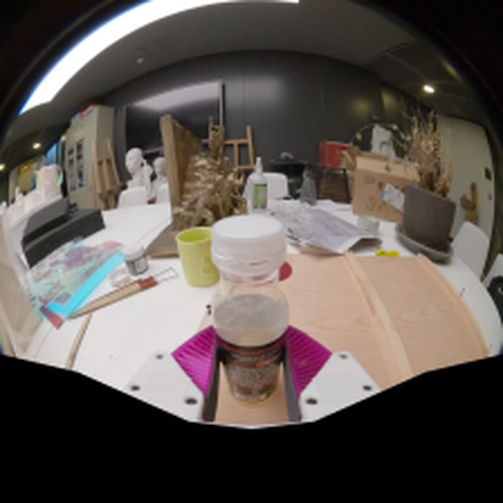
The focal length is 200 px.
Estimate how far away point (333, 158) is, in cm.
177.4
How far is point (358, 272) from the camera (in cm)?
36.5
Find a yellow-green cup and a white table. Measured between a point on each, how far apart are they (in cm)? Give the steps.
Yellow-green cup: at (200, 257), depth: about 33.9 cm
White table: at (135, 315), depth: about 28.8 cm
Difference across the image: about 15.5 cm
Depth difference = 33.9 - 28.8 = 5.1 cm
Distance = sqrt(difference across the image^2 + depth difference^2) = sqrt(15.5^2 + 5.1^2) = 16.3 cm
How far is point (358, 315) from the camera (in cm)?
27.9
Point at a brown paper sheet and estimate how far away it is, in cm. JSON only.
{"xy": [394, 304], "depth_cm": 28.6}
